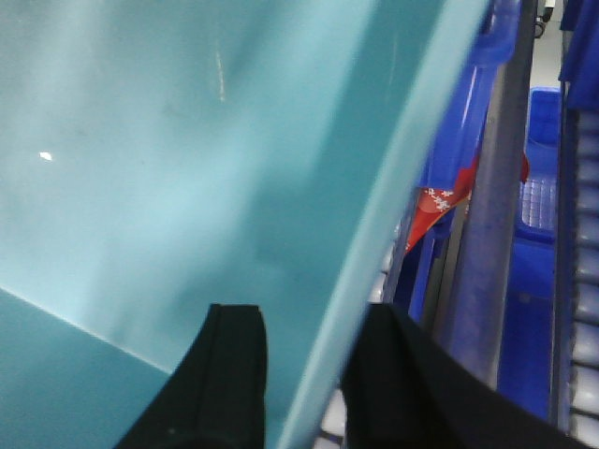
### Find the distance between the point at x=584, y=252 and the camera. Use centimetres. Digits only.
37.6

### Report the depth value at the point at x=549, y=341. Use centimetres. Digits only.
37.0

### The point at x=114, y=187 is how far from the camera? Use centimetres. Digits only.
20.9

